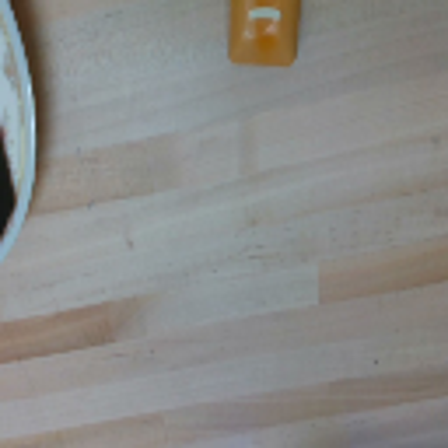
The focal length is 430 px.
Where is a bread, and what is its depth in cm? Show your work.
Location: (264, 29)
Edge pixels: (229, 33), (295, 33)
Apparent size = 295 - 229 = 66 px
True size ≈ 4.4 cm
Distance = focal length · true size / apparent size = 430 · 4.4 / 66 = 28.7 cm
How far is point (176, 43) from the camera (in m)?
0.30
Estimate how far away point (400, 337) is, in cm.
39.2
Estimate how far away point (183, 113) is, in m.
0.32
